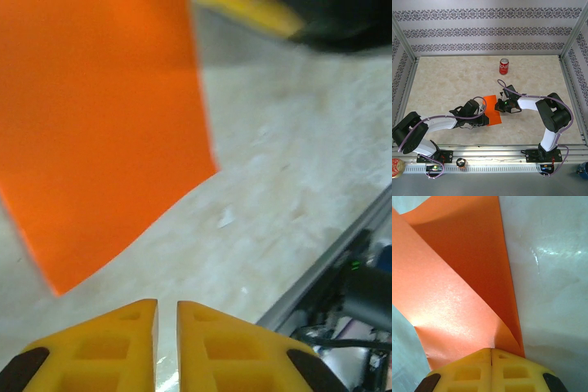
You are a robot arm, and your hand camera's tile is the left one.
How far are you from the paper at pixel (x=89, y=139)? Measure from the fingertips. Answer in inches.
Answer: 2.5
